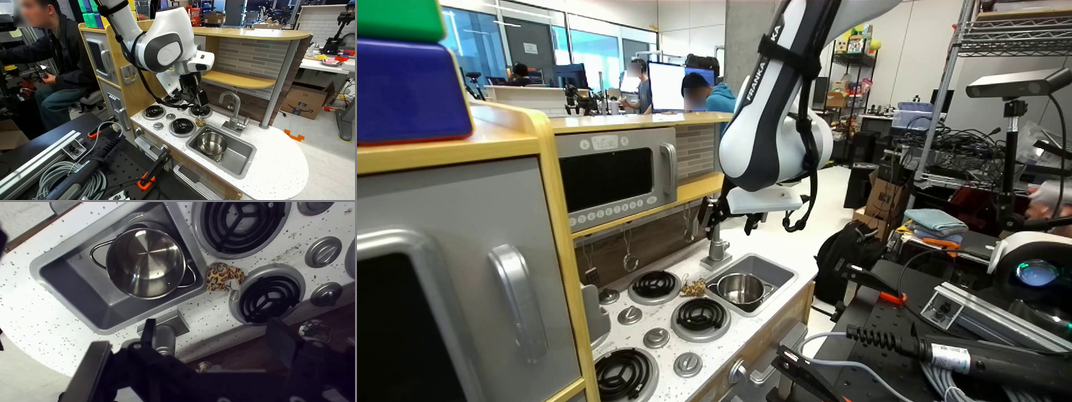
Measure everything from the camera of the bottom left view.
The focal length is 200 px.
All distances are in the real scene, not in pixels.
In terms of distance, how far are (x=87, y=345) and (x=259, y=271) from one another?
374 millimetres

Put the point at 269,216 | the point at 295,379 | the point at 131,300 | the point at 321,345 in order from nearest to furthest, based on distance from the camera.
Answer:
the point at 295,379, the point at 321,345, the point at 269,216, the point at 131,300

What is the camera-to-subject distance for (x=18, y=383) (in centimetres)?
147.2

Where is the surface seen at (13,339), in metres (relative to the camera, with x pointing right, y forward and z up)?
(-0.333, 0.415, -0.074)

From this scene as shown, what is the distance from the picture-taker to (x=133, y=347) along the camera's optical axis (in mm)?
112

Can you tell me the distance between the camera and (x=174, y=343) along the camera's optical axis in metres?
0.39

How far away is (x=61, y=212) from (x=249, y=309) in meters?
0.34

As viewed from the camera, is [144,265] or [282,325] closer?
[282,325]

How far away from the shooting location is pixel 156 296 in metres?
0.36

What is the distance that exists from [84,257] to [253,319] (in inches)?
13.49

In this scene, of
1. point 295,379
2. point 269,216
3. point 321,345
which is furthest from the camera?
point 269,216

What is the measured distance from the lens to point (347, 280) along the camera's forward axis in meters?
0.37

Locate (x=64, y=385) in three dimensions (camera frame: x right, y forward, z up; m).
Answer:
(-0.833, 1.494, -0.604)

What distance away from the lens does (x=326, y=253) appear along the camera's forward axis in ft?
1.07

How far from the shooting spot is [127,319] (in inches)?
15.71

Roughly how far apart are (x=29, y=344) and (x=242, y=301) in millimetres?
440

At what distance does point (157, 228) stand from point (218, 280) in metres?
0.12

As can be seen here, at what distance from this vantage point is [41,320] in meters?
0.39

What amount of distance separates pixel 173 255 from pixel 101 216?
0.12 meters

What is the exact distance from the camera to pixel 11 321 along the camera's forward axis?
387mm

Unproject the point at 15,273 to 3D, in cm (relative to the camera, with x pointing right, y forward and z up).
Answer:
(-26.2, 32.9, 4.6)

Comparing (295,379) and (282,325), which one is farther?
(282,325)

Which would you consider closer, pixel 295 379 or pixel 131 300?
pixel 295 379
